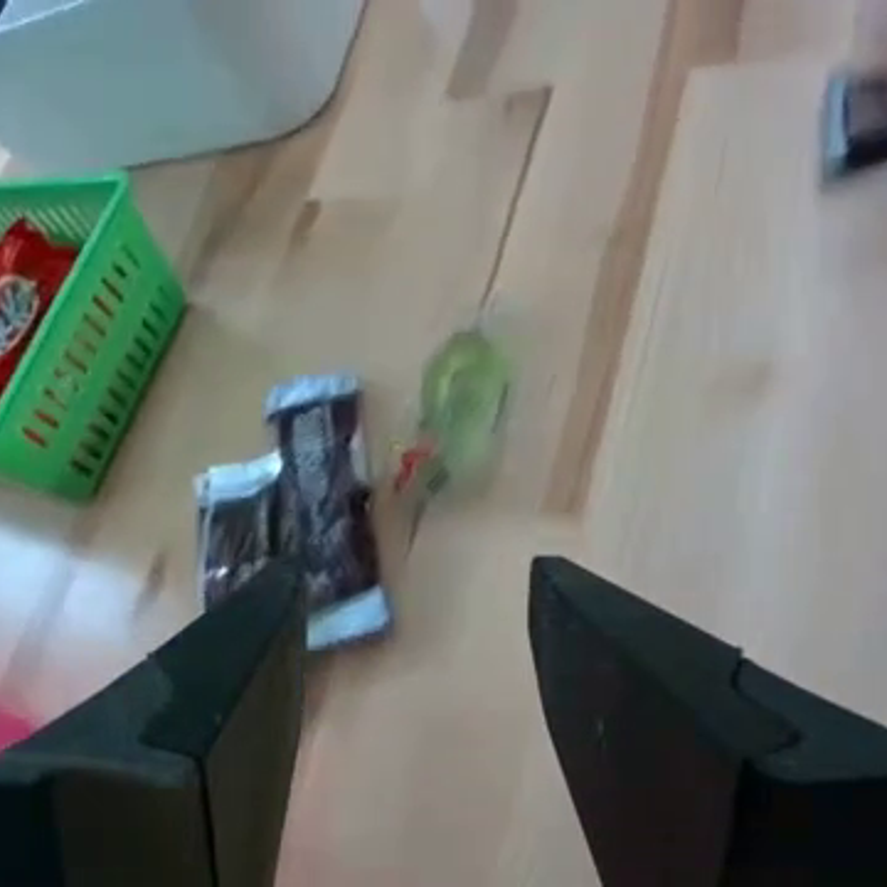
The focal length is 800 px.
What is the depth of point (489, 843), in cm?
17.6
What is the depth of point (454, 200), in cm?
26.9
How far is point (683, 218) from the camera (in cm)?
22.5
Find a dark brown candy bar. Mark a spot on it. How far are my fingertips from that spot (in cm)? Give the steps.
Where the fingertips would meet: pixel (421, 590), depth ≈ 11.0 cm
Dark brown candy bar: pixel (316, 405), depth ≈ 24.1 cm
Ahead = object depth - fingertip depth = 24.1 - 11.0 = 13.1 cm
Right of the fingertips ≈ -1.9 cm
Down from the fingertips ≈ -3.3 cm
Distance = √(ahead² + right² + down²) = √(13.1² + (-1.9)² + (-3.3)²) = 13.6 cm
